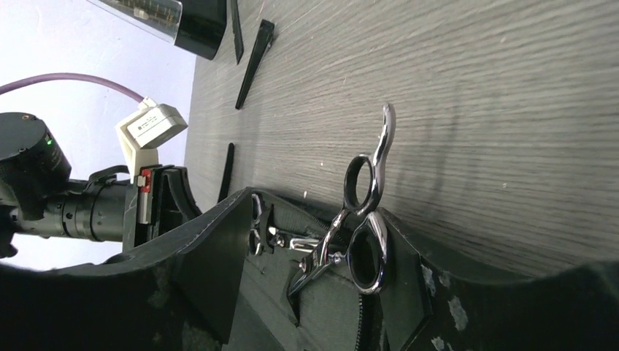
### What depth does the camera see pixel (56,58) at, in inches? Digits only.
25.2

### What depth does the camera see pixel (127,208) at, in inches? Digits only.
11.0

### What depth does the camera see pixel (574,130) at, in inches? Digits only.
3.7

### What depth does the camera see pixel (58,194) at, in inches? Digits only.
11.1

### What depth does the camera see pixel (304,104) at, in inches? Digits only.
9.6

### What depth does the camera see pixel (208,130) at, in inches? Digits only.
21.1

